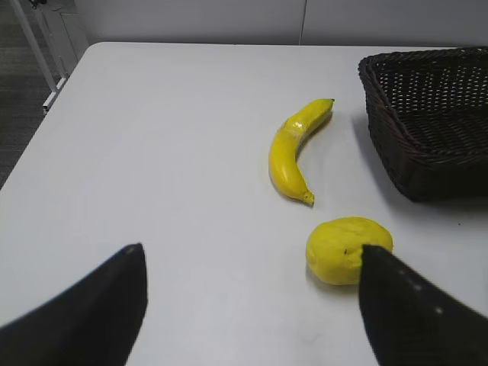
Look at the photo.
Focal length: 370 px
Tell me: which way should the gripper move sideways to line up with the banana, left or right?
Right.
Does the lemon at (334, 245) fall inside a 10cm radius around the gripper's fingertips?
Nope.
To be placed on the lemon, does the banana have to go down or up in the frame?
Down.
